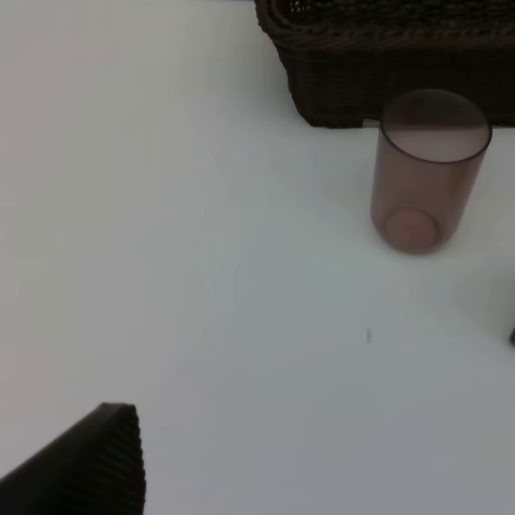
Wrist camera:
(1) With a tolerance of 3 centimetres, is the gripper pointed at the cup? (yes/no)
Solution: no
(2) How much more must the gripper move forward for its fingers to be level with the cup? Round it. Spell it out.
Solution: thirty centimetres
